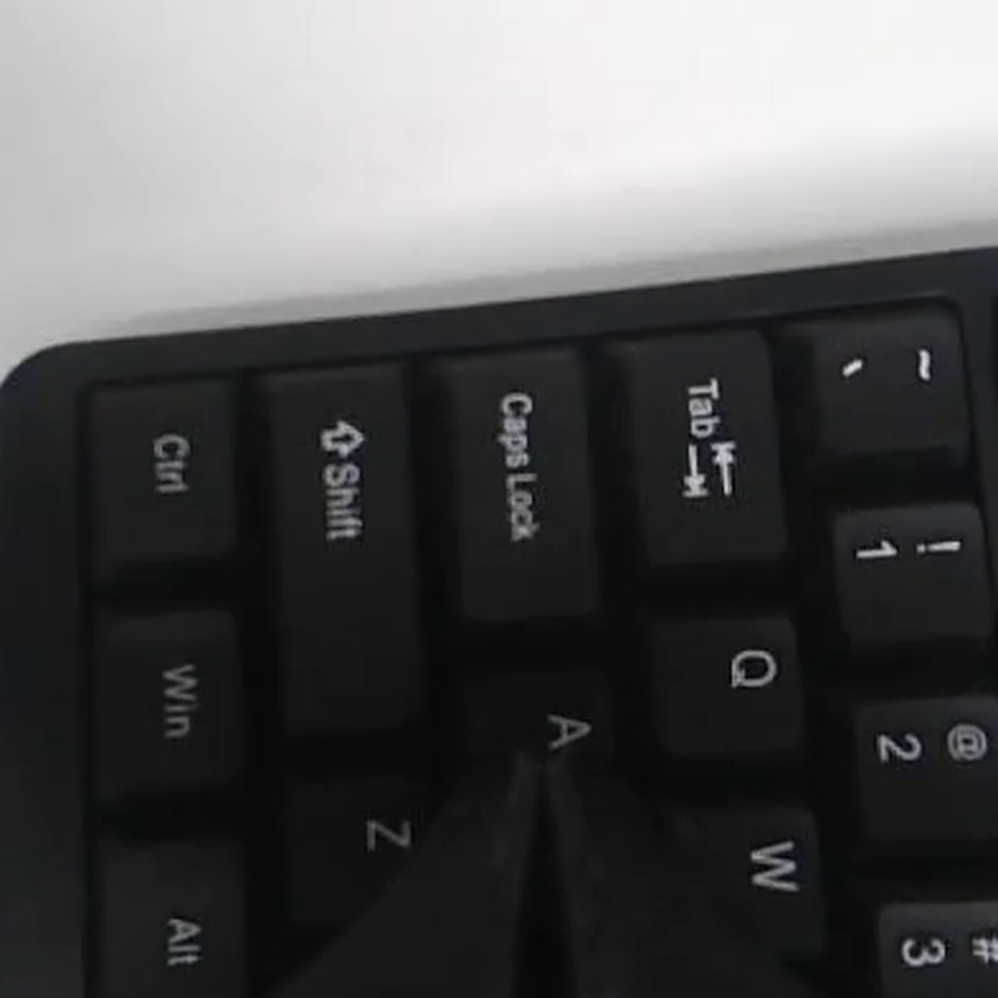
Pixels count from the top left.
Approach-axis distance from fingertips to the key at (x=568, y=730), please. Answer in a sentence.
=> Along where the gripper points, the separation between its tips and the key at (x=568, y=730) is 1.2 cm.
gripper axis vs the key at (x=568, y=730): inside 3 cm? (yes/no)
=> yes
